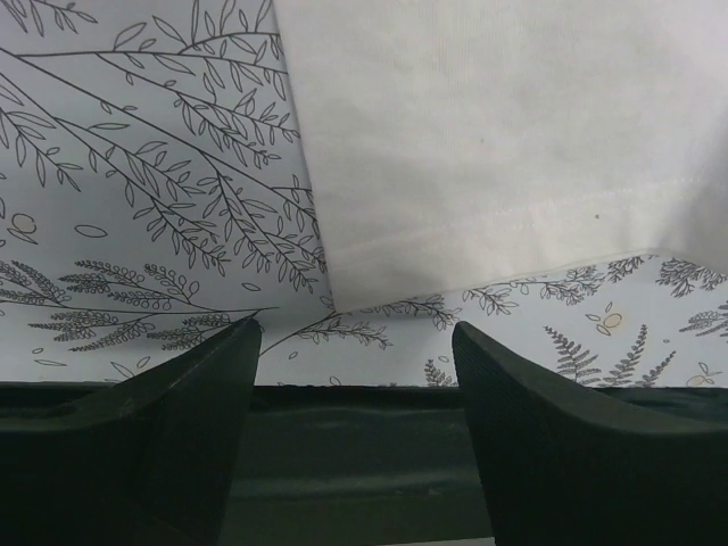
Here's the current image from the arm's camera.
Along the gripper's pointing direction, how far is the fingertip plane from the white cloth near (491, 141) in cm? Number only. 2.6
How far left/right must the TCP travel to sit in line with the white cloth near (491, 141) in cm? 3.9 right
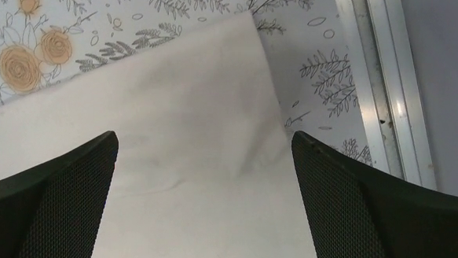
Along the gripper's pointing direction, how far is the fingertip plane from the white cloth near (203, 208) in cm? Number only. 1.0
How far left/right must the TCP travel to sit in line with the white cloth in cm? 0.1 left
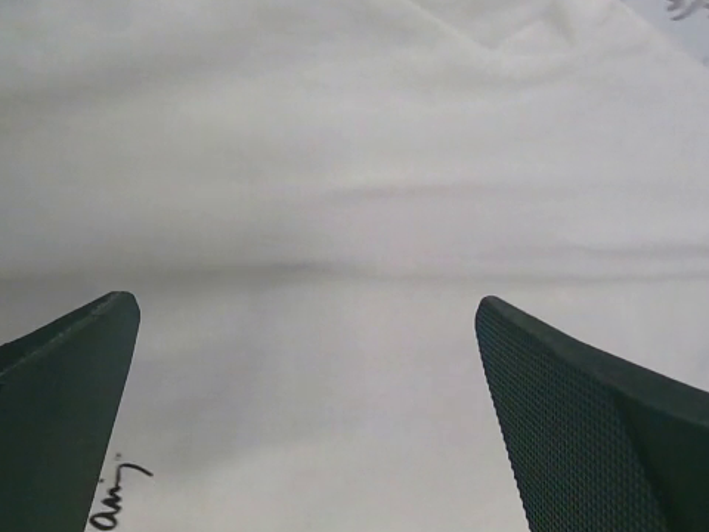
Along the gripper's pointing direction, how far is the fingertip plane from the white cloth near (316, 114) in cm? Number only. 8.5
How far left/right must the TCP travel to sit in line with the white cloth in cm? 0.4 right
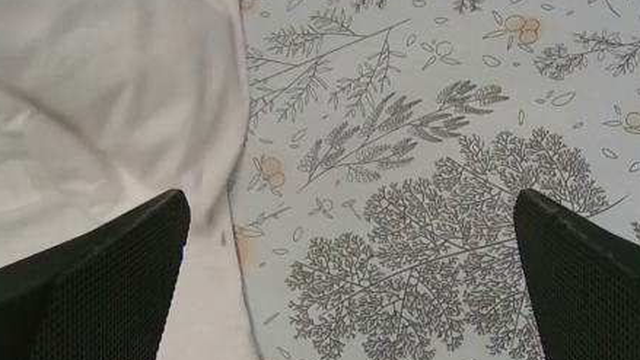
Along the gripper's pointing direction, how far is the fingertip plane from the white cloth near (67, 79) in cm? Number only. 10.6
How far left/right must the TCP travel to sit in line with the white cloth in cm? 13.2 left
